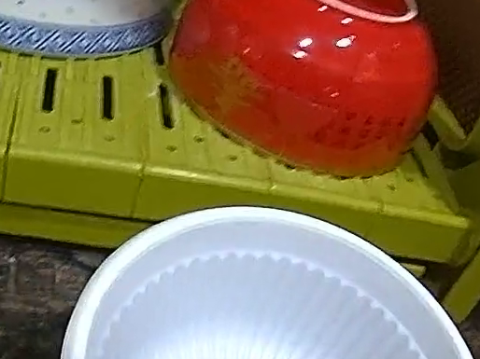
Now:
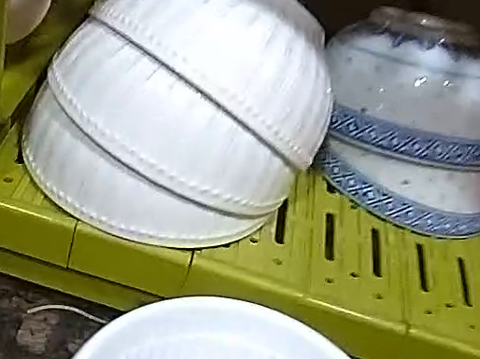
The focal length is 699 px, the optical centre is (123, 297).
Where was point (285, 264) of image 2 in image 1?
out of view
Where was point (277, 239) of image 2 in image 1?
out of view
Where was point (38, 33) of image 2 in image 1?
out of view
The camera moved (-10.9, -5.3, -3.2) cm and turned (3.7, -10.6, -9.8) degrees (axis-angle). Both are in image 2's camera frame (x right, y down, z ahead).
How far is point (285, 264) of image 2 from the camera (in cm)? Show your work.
Same point in image 1: out of view, so can't triangulate
Estimated depth: about 29.6 cm
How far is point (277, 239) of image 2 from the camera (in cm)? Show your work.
Same point in image 1: out of view, so can't triangulate
Estimated depth: about 30.8 cm
